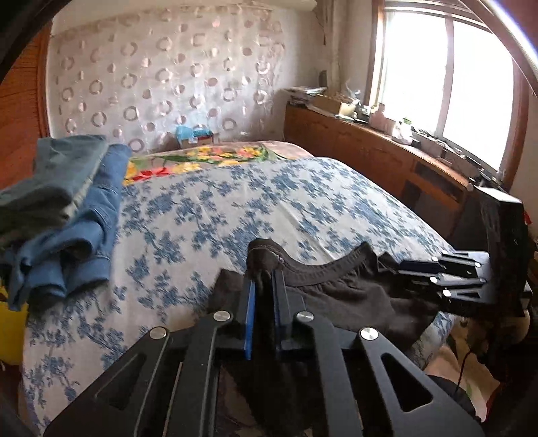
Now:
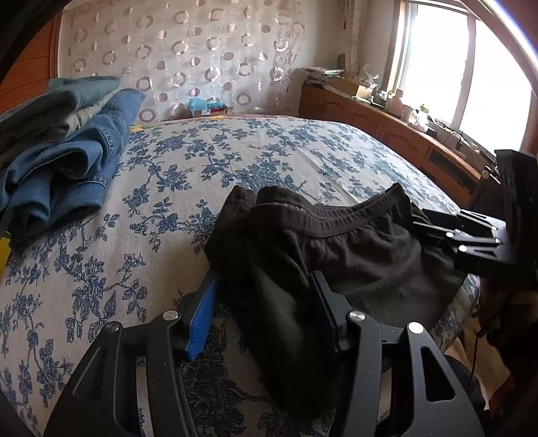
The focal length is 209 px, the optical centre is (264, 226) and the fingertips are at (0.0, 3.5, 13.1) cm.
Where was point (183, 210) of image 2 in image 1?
[180, 283]
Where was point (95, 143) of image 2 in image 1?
[94, 225]
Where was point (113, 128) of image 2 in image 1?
[107, 204]
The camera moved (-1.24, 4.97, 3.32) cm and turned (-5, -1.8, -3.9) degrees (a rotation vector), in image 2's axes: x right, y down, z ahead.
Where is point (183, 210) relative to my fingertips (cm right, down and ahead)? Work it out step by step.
Same point in image 1: (180, 283)
Lens distortion: too large to triangulate
Estimated depth ~ 17.0 cm
Right of the camera ~ -6.9 cm
Down from the camera ~ -1.4 cm
Offset = (right, down, depth) - fingertips = (-6.9, -1.4, 17.0) - (0.0, 3.5, 13.1) = (-6.9, -4.9, 3.9) cm
Between the fingers? no
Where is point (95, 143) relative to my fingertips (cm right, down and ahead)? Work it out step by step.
Same point in image 1: (94, 225)
Lens distortion: too large to triangulate
Estimated depth ~ 13.2 cm
Right of the camera ~ -15.5 cm
Down from the camera ~ -7.7 cm
Offset = (right, down, depth) - fingertips = (-15.5, -7.7, 13.2) - (0.0, 3.5, 13.1) = (-15.5, -11.2, 0.1) cm
Between the fingers? no
